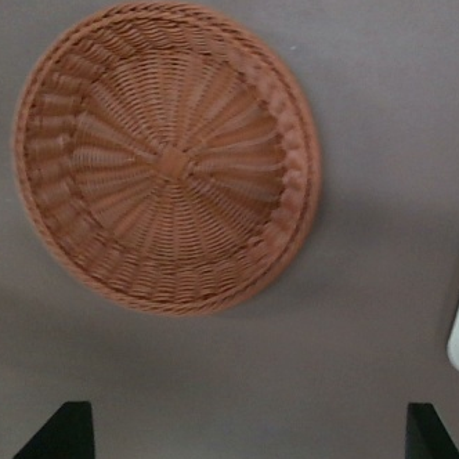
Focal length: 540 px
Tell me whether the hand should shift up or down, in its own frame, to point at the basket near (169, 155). up
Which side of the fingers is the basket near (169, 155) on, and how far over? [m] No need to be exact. left by 0.11 m
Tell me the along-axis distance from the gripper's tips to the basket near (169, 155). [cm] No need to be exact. 39 cm
